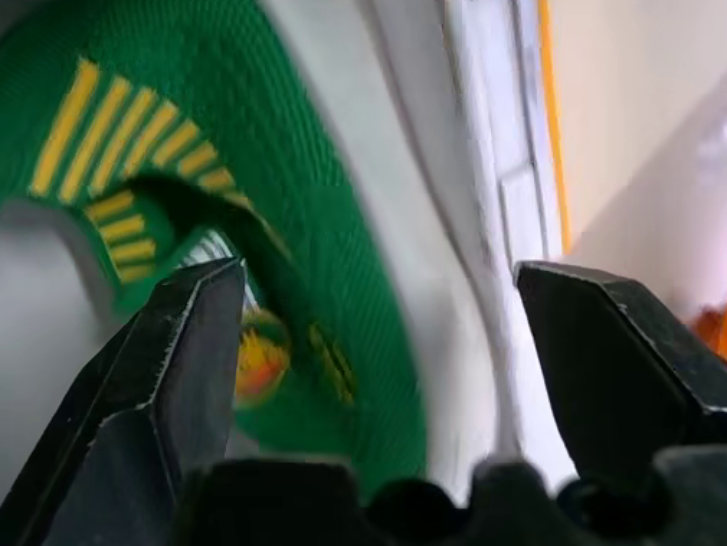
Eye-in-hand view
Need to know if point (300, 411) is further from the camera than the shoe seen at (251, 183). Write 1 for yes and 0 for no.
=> 1
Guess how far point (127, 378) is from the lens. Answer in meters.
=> 0.065 m, roughly.
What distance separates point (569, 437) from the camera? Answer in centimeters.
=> I'd estimate 9.1 cm.
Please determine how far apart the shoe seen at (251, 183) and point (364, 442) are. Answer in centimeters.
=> Approximately 5.7 cm.
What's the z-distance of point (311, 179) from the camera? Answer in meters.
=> The depth is 0.100 m.
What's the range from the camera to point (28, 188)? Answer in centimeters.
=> It's 9.0 cm away.
